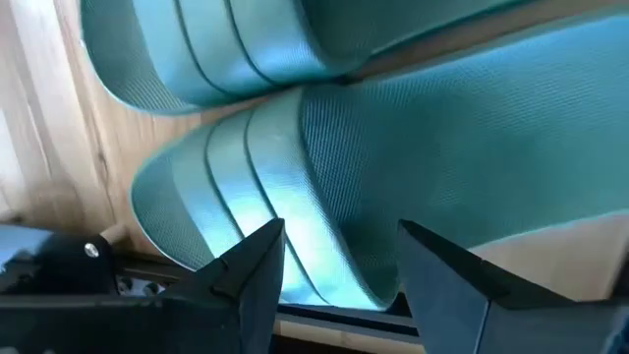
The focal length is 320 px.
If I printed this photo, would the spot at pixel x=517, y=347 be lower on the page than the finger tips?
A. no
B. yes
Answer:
B. yes
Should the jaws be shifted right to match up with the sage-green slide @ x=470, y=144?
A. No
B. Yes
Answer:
B. Yes
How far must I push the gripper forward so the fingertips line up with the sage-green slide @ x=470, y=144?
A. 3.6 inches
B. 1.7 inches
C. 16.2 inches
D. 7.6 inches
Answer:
B. 1.7 inches
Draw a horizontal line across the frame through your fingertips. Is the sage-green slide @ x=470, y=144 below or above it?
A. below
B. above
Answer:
B. above
